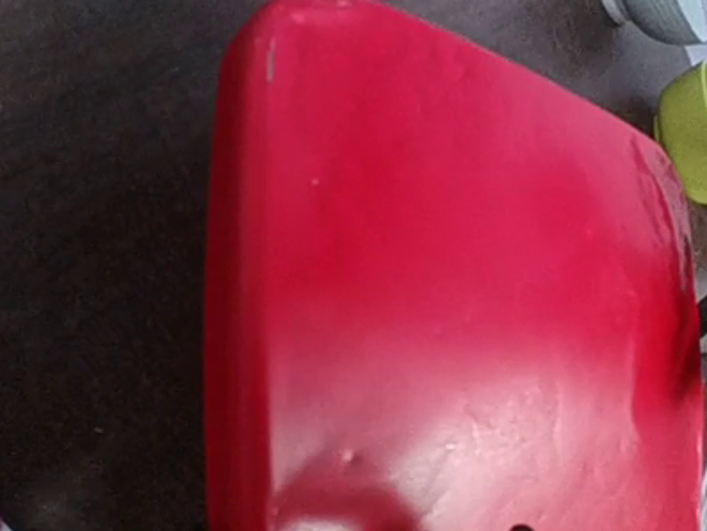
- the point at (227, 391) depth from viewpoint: 0.086 meters.
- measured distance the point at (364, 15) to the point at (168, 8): 0.072 meters.
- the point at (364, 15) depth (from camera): 0.108 meters.
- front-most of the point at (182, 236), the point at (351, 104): The point at (351, 104).
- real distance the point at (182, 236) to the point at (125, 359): 0.034 meters.
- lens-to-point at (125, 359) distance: 0.133 meters.
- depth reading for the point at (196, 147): 0.153 meters.
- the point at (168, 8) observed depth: 0.150 meters.
